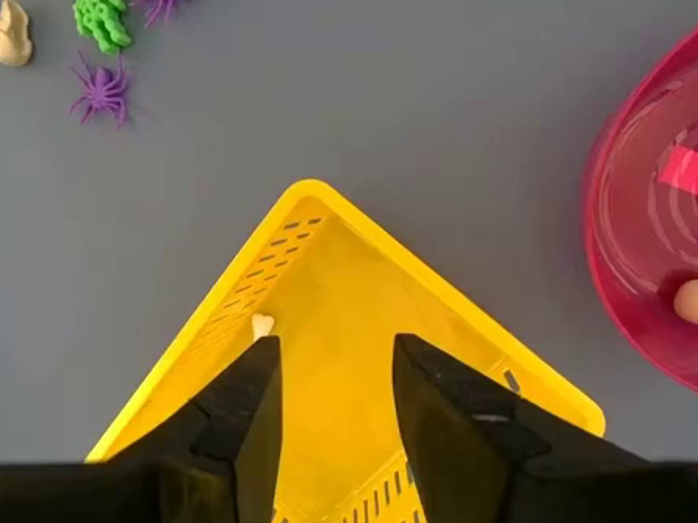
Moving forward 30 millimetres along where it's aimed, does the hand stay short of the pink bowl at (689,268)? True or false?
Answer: true
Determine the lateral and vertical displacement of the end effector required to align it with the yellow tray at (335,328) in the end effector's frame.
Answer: The gripper should go 9 millimetres right and 37 millimetres down.
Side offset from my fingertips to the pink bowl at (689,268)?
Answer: Around 126 millimetres right.
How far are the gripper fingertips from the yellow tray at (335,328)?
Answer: Close to 102 millimetres.
